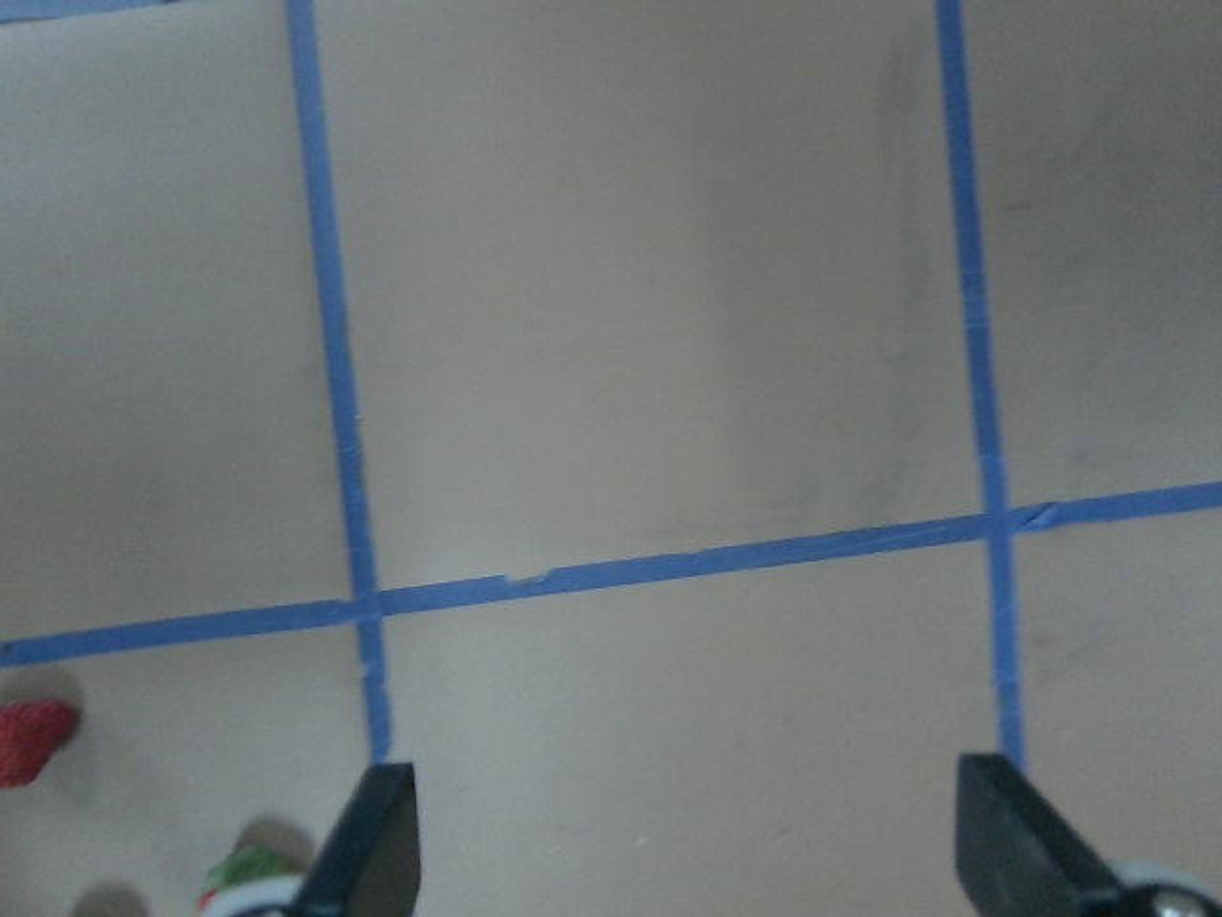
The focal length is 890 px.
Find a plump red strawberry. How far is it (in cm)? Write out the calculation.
Position in the image: (35, 726)
Endpoints: (40, 702), (40, 772)
Span in the image = 772 - 702 = 70 px
Physical span ≈ 2.5 cm
Distance from the camera = focal length × physical span / span in the image = 890 × 2.5 / 70 = 31.8 cm
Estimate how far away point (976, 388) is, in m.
0.34
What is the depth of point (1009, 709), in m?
0.35
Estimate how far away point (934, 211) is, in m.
0.34
